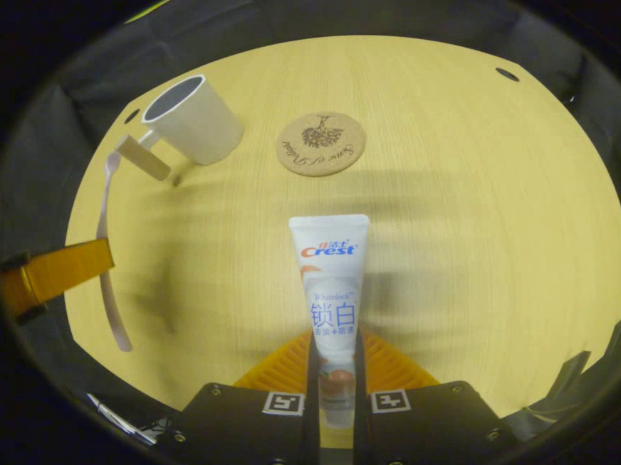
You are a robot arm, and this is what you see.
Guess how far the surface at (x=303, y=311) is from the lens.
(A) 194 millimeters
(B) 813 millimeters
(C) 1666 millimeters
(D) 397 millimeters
(A) 194 millimeters

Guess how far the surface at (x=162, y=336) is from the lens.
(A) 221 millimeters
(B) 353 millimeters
(A) 221 millimeters

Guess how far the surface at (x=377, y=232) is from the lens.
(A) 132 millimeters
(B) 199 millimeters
(B) 199 millimeters

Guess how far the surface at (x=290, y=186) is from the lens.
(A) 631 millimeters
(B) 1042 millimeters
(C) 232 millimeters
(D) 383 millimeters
(C) 232 millimeters

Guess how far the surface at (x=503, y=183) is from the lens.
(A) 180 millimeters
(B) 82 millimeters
(A) 180 millimeters

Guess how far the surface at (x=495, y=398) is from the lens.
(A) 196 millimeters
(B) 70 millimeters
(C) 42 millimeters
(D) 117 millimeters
(D) 117 millimeters

